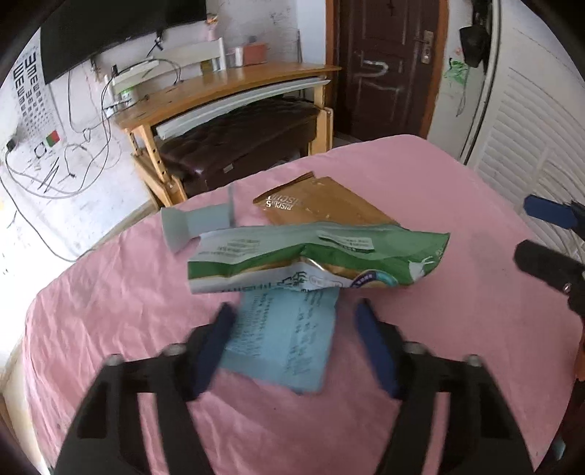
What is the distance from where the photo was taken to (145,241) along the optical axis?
6.07 inches

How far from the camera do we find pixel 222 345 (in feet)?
0.308

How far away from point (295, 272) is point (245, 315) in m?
0.037

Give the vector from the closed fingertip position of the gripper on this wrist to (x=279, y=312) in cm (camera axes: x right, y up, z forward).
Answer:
(-0.7, 0.2, -1.8)

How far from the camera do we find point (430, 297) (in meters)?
0.121

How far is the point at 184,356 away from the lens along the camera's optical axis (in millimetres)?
70

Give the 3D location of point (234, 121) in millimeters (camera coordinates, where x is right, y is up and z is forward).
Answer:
(-295, 636, 965)

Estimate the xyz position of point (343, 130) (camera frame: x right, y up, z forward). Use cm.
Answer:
(43.2, 103.3, 174.2)

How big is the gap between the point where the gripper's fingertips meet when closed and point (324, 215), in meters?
0.062

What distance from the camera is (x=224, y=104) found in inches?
26.58

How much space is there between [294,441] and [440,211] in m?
0.201

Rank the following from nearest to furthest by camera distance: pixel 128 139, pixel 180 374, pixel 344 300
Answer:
pixel 180 374, pixel 344 300, pixel 128 139

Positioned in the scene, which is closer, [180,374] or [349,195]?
[180,374]

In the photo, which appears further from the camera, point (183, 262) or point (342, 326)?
point (183, 262)

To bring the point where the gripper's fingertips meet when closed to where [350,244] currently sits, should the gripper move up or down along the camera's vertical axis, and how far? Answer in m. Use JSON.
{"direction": "up", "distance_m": 0.037}

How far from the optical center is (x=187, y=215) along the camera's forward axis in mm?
141

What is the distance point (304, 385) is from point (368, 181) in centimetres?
17.2

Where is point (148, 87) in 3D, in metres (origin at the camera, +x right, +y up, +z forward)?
(-0.797, 0.884, 0.790)

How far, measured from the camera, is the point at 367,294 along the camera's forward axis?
0.126 m

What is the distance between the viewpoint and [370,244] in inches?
4.47

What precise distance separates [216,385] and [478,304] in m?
0.172

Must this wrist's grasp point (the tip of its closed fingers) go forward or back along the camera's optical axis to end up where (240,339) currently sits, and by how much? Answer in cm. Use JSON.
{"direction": "back", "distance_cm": 2.4}

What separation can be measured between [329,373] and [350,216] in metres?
0.097

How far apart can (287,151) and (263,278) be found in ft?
3.767

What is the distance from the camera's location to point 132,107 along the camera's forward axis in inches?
25.28

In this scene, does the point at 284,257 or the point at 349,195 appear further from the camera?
the point at 349,195

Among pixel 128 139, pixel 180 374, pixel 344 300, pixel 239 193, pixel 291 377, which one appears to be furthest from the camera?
pixel 128 139
